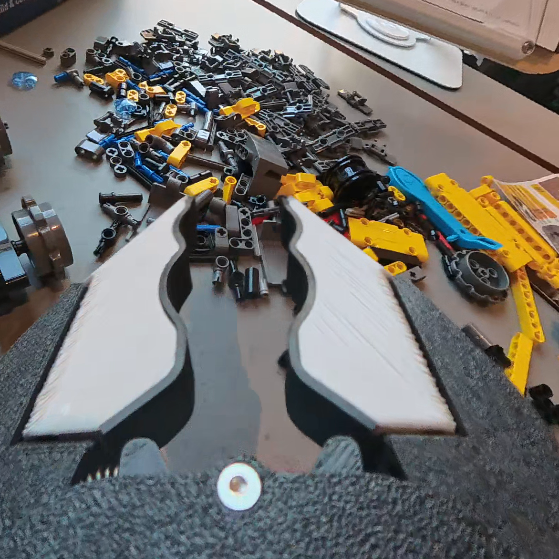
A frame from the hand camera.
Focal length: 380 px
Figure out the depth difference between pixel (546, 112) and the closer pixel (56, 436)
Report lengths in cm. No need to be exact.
46 cm.
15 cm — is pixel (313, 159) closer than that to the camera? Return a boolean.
False
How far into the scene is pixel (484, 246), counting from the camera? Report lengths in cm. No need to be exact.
28 cm.
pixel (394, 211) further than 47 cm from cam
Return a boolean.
False
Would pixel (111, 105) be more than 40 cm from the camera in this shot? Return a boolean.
False
